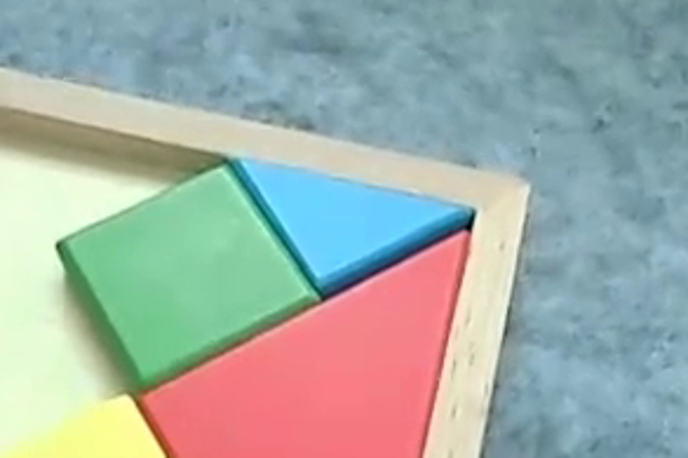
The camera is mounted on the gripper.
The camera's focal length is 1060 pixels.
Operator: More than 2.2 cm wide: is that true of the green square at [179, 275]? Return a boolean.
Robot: true
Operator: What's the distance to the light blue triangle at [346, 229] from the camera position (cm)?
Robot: 19.4 cm
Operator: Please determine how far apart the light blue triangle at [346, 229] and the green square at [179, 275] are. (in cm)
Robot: 3.1 cm
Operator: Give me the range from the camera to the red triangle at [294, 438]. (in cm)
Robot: 17.5 cm
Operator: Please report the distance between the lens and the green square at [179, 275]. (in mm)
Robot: 187 mm
